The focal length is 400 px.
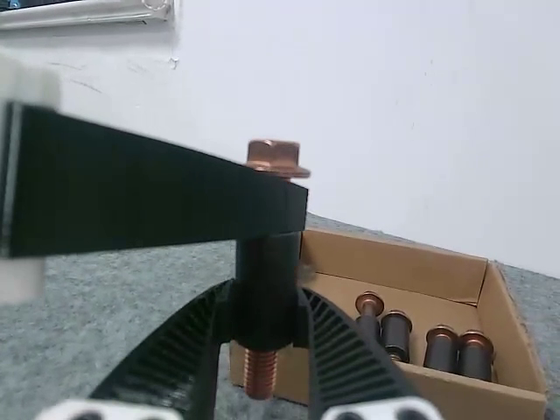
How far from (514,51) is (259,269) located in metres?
0.379

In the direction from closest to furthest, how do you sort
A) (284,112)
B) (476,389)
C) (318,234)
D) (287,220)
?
1. (287,220)
2. (476,389)
3. (318,234)
4. (284,112)

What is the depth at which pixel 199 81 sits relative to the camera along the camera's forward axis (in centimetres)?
54.8

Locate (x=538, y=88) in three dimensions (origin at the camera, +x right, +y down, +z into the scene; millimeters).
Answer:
(243, -109, 366)

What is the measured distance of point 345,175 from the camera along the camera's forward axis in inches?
19.13

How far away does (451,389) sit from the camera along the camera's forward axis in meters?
0.187

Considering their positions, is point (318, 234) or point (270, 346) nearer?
point (270, 346)

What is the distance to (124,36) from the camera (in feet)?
1.932

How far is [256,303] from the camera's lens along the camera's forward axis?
0.111 meters

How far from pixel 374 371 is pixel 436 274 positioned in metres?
0.276

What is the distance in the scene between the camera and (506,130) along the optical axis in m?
0.389

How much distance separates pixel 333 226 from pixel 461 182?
15.2 cm

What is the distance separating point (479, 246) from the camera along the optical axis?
16.96 inches

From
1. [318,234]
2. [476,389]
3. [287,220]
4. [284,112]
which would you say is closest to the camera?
[287,220]

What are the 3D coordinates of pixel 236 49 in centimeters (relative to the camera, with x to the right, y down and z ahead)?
(-5.0, -20.1, 50.8)

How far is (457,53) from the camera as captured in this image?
39.2cm

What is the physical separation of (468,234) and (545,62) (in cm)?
18.1

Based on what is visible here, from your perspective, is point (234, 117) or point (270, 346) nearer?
point (270, 346)

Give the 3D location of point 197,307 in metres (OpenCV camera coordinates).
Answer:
(-0.020, 0.026, 0.104)

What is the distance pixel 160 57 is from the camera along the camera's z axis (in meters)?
0.568

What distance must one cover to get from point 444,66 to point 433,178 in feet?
0.383

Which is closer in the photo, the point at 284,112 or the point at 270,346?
the point at 270,346
